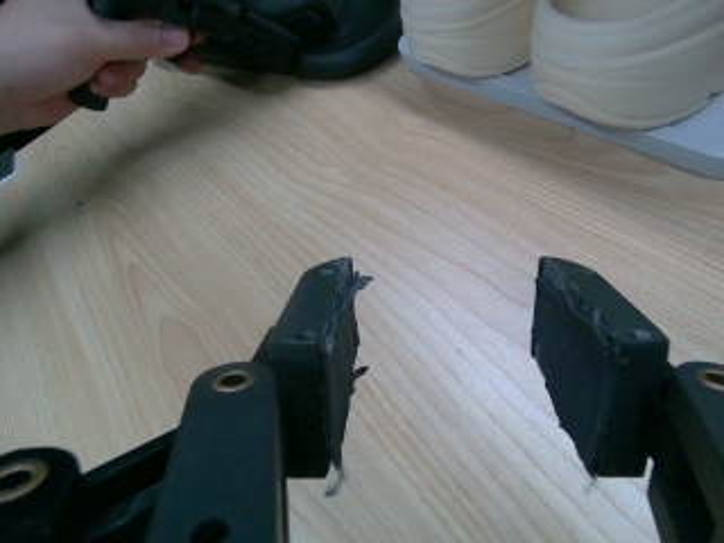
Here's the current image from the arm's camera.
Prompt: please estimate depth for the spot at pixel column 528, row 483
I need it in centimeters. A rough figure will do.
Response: 17 cm from the camera.

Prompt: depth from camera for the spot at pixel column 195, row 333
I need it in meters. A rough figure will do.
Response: About 0.27 m.

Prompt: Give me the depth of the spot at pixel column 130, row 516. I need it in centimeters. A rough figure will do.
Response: Close to 6 cm.

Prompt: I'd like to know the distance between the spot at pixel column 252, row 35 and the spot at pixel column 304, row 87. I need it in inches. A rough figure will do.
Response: Best guess: 2 in.

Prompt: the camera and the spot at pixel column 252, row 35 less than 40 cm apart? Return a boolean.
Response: true

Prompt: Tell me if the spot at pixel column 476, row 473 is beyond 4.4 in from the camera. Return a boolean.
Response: true

